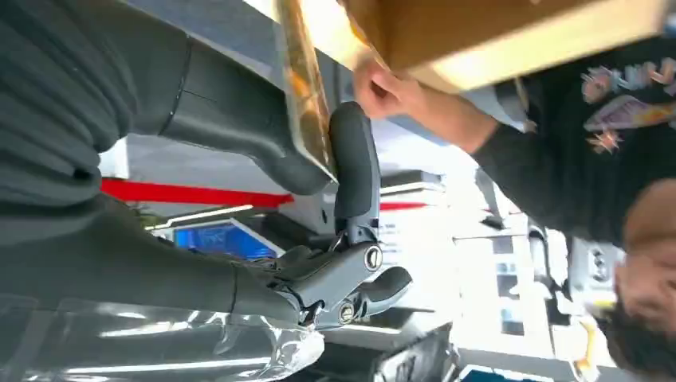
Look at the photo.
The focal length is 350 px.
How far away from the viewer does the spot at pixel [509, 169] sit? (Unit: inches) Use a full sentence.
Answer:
The distance between the lens and the spot at pixel [509, 169] is 27.1 inches.
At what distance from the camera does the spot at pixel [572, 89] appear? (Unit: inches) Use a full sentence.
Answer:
The spot at pixel [572, 89] is at a depth of 28.4 inches.
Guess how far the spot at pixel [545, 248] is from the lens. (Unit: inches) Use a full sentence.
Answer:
Measured from the camera, the spot at pixel [545, 248] is 67.9 inches away.
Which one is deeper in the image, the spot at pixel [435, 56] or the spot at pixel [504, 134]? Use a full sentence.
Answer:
Of the spot at pixel [504, 134] and the spot at pixel [435, 56], the more remote from the camera is the spot at pixel [504, 134].
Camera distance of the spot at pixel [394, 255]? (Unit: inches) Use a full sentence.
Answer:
The spot at pixel [394, 255] appears at a camera distance of 210.7 inches.
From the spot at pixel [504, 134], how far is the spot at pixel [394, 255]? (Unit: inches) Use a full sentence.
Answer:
Measured in 3D, the distance from the spot at pixel [504, 134] to the spot at pixel [394, 255] is 190.3 inches.
